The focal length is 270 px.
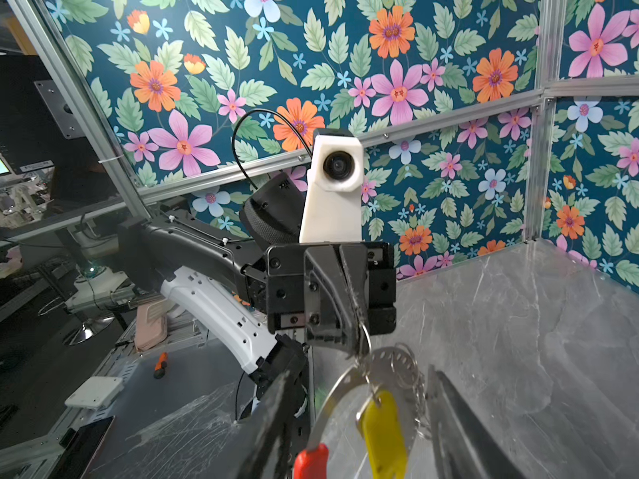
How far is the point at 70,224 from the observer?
74.9cm

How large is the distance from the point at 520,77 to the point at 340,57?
464 millimetres

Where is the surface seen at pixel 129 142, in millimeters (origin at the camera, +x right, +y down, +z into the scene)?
(-397, -197, 641)

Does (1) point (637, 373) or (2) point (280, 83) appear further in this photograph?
(2) point (280, 83)

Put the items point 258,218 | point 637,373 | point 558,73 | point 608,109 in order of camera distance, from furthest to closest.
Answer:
point 558,73 → point 608,109 → point 637,373 → point 258,218

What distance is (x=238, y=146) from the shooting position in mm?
655

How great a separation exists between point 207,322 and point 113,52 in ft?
1.711

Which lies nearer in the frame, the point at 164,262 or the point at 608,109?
the point at 164,262

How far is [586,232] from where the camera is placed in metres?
0.596

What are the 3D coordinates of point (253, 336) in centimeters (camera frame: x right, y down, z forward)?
(-10.3, 15.0, 47.2)

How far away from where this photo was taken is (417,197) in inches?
28.80

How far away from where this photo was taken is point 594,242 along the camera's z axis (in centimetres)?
58.0

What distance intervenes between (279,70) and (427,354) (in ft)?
2.139

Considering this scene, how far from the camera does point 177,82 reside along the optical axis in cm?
59.9

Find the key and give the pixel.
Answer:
(383,431)

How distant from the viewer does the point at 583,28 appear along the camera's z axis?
1.608 feet

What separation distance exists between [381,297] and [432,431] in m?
0.151

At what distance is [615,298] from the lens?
496mm
